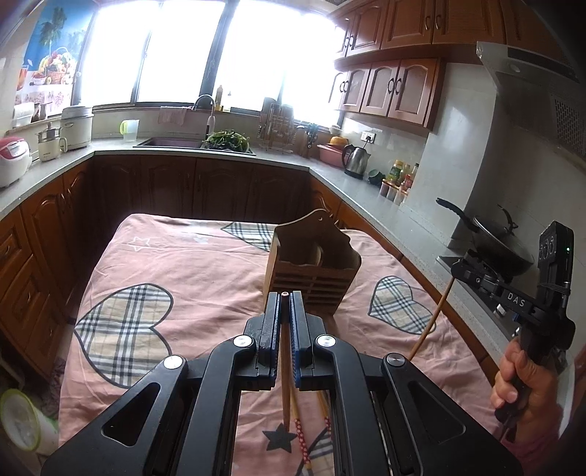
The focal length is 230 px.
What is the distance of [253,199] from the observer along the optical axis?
4.735ft

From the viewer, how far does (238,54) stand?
4.771 ft

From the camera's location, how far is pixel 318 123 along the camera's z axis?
6.383 ft

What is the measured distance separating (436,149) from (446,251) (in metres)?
0.490

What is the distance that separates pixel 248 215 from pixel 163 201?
22.44 inches

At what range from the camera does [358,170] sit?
1.509m

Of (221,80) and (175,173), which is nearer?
(175,173)

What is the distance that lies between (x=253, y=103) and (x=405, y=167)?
4.497ft

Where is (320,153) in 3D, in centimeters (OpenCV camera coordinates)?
(32.0, -73.0, 177.9)

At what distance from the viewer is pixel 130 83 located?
1.284 meters

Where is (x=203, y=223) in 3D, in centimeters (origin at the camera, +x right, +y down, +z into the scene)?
(-21.7, -4.6, 60.3)

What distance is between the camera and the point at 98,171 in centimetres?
102.2

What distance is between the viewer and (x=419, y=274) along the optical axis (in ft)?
1.986

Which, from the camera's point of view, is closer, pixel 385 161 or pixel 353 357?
pixel 353 357

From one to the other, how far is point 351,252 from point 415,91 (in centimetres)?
108.1

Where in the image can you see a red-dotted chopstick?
(301, 436)

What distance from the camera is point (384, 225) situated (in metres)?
0.783

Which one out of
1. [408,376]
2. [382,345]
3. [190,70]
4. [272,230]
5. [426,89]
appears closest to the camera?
[408,376]
